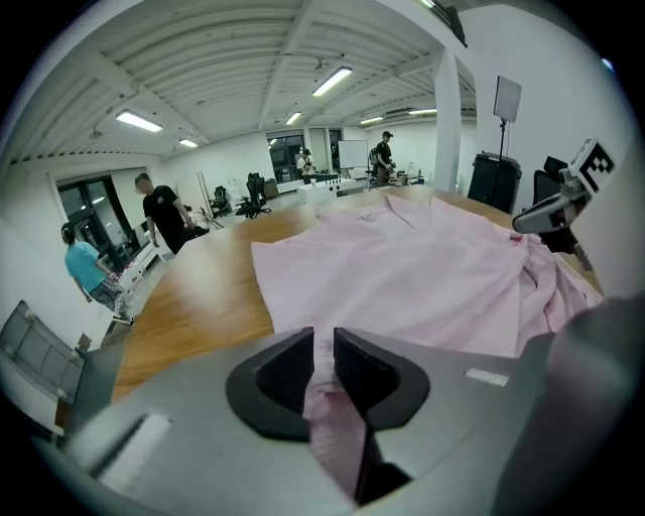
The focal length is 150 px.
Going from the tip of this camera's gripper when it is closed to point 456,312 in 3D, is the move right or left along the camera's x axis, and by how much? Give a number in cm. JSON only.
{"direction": "right", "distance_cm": 12.6}

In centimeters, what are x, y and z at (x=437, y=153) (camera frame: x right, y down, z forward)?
(147.6, -127.8, 141.6)

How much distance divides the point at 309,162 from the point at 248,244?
460.3 cm

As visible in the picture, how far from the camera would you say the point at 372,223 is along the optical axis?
315 millimetres

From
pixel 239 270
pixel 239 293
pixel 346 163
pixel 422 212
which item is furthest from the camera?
pixel 346 163

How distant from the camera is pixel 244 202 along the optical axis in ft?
11.57

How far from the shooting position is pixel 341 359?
0.09m

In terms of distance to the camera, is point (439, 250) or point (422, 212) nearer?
point (439, 250)

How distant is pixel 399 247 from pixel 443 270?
7.3 centimetres

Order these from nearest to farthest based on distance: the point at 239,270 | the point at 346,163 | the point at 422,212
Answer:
the point at 239,270 < the point at 422,212 < the point at 346,163

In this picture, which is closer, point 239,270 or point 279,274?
point 279,274

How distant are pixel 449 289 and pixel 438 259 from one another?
0.200 ft

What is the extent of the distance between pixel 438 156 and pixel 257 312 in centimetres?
239.4

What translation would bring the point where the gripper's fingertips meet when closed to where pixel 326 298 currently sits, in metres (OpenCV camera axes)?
(-0.002, -0.008, 0.044)

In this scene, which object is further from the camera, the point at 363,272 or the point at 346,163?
the point at 346,163

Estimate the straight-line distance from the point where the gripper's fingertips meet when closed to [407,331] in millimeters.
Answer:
68

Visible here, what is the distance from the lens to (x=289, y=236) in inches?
12.19

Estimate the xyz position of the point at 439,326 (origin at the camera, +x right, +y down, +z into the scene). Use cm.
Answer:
(10.8, 6.4, 11.0)

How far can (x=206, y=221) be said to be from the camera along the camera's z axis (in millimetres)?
3070

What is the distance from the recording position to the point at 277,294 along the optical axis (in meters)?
0.17

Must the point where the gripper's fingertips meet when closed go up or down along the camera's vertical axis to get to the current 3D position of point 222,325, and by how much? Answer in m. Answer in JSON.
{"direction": "down", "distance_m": 0.028}

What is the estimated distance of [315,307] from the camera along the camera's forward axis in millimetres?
146

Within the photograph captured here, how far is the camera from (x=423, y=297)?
0.457 ft

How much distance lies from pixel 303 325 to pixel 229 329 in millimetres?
90

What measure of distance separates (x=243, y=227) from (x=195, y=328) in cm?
31.8

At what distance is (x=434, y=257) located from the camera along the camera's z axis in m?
0.19

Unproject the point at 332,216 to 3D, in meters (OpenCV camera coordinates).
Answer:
(0.023, -0.076, 0.292)
